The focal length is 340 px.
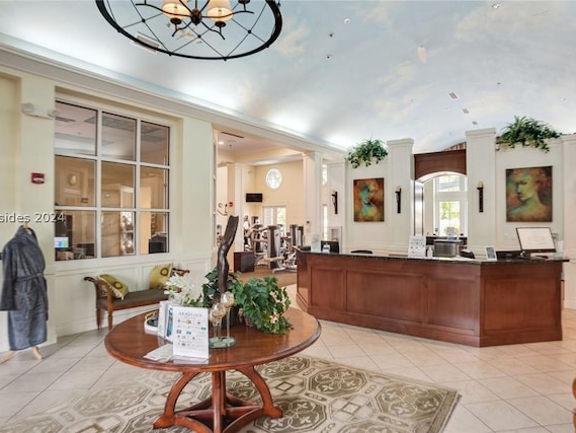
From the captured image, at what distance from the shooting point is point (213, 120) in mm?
5816

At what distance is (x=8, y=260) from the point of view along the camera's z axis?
345 centimetres

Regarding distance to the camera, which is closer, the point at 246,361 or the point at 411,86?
the point at 246,361

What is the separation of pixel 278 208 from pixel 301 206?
110cm

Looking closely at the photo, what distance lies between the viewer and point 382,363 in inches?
133

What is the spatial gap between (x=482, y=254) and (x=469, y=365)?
325 cm

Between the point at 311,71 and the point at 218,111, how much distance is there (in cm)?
175

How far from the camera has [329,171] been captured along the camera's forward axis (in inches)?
308

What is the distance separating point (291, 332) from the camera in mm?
2239

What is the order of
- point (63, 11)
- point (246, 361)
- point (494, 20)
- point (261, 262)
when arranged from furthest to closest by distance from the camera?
point (261, 262), point (494, 20), point (63, 11), point (246, 361)

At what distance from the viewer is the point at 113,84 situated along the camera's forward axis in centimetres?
451

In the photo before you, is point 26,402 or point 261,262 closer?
point 26,402

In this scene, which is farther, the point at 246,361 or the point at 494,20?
the point at 494,20

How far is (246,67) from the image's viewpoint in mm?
5332

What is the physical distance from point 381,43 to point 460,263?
3694mm

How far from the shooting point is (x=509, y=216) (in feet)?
18.9

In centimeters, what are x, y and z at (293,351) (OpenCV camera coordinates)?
(3, 77, 193)

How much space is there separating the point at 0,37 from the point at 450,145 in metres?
11.9

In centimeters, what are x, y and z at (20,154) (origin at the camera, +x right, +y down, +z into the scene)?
(-297, -69, 389)

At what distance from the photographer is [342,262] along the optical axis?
4.74m

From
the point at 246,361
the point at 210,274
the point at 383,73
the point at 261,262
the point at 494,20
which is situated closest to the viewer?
the point at 246,361

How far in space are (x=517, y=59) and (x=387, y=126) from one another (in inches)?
129

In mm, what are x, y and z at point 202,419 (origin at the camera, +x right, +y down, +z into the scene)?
(-581, 1391, 2346)
